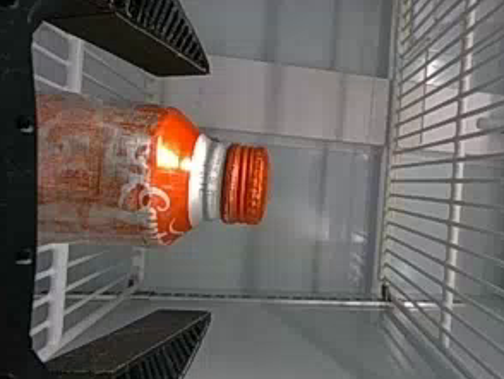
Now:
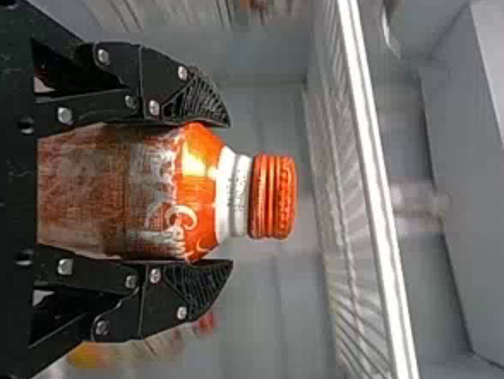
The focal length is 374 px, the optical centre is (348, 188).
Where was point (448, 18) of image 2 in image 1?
out of view
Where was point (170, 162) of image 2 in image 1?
moved
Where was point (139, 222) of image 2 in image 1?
moved
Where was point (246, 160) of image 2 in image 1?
moved
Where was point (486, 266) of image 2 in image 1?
out of view
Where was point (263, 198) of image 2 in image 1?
moved
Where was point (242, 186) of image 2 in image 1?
moved
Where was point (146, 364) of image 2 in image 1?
hidden
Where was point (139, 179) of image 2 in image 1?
moved
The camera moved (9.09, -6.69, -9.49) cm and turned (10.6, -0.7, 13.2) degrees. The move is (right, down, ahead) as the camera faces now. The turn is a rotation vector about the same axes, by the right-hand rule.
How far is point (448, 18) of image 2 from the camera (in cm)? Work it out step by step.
In image 1: out of view, so can't triangulate
Depth ≈ 49.9 cm
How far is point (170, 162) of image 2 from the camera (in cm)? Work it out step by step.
In image 1: it moved, so can't triangulate
Depth ≈ 14.3 cm
